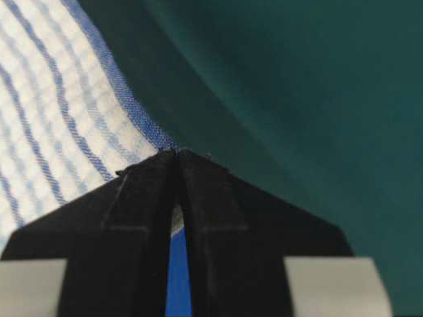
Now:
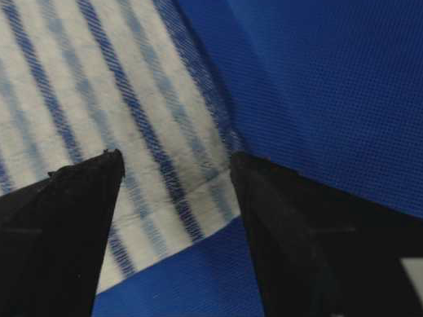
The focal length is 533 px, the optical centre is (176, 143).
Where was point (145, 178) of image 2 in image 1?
out of view
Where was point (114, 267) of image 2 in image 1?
out of view
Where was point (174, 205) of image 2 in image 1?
out of view
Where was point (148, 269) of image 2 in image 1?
out of view
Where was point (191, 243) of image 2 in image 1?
out of view
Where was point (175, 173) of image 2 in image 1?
out of view
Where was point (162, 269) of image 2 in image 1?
out of view
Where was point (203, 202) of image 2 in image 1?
out of view
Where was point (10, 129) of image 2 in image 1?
out of view
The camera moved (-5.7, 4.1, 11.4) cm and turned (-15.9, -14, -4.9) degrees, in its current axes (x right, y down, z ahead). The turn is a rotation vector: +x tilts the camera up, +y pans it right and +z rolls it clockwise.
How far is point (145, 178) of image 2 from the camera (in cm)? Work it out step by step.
Same point in image 1: out of view, so can't triangulate
Depth by eye ≈ 19.8 cm
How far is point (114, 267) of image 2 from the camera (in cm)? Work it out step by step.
Same point in image 1: out of view, so can't triangulate
Depth by eye ≈ 19.6 cm
